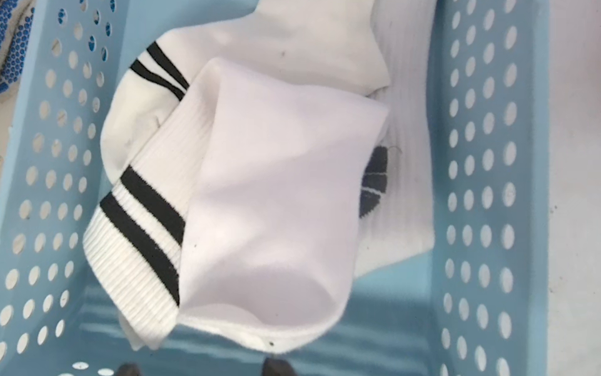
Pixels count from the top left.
### What's the z-distance of the point at [431, 81] from the camera, in centimetres?
25.5

### From this vantage point, how far off is the point at [1, 71], in centimetres?
24.0

### Determine whether the point at [297, 230] is positioned farther from the camera than the point at [439, 359]. Write 1 for yes and 0 for no.
0

### I need to know if the point at [578, 102] is closer than 60 centimeters to the camera. Write 1 for yes and 0 for no.
1

### Give me the depth of the point at [591, 119]. Use centimetres.
26.3

### The point at [439, 359] is how far from the point at [1, 71], in centimetres?
29.9

### i need the depth for the point at [558, 29]
Use centimetres.
26.7

